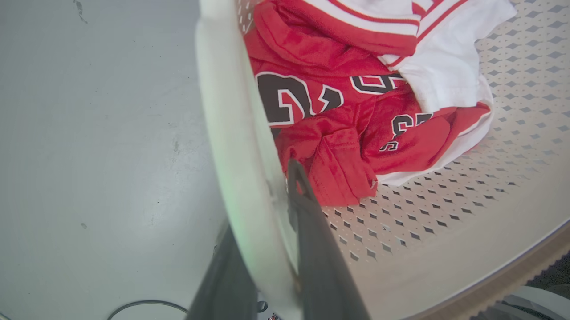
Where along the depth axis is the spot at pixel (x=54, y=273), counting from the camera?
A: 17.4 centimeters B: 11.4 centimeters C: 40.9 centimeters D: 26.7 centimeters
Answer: C: 40.9 centimeters
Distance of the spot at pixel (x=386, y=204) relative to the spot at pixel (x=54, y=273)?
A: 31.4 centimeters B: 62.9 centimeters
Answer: B: 62.9 centimeters
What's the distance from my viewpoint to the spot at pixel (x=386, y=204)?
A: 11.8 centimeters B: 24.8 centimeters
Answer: B: 24.8 centimeters
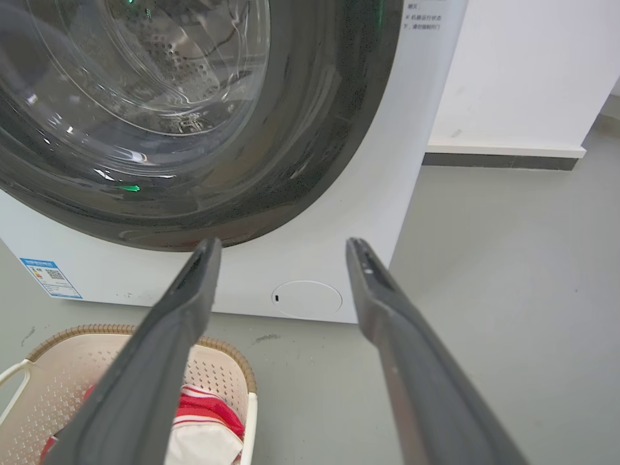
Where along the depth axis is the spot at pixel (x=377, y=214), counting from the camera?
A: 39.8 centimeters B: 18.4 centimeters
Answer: A: 39.8 centimeters
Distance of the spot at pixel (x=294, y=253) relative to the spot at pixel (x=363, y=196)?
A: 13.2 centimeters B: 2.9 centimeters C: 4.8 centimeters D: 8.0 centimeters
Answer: A: 13.2 centimeters
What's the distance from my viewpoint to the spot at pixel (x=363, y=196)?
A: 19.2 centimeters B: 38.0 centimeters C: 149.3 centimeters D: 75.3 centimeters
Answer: B: 38.0 centimeters
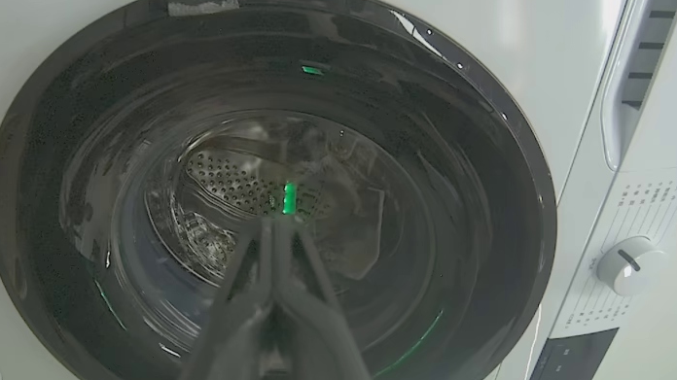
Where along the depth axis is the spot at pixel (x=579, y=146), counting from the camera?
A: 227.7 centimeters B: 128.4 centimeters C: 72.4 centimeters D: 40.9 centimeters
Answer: D: 40.9 centimeters
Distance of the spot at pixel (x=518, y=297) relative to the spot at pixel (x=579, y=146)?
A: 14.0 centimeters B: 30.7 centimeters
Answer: A: 14.0 centimeters
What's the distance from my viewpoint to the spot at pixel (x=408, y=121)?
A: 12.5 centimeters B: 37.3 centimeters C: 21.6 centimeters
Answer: B: 37.3 centimeters
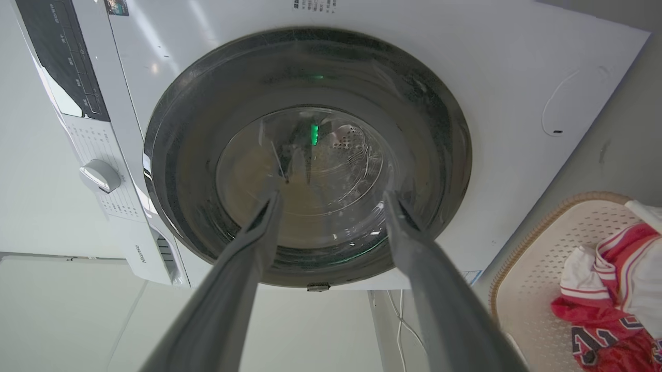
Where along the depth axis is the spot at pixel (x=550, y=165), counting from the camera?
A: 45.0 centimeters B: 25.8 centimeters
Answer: A: 45.0 centimeters
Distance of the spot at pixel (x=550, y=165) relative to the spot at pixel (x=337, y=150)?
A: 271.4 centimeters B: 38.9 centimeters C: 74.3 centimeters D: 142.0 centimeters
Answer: B: 38.9 centimeters
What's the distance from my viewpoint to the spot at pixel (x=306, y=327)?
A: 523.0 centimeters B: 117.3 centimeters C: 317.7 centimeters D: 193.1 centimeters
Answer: B: 117.3 centimeters
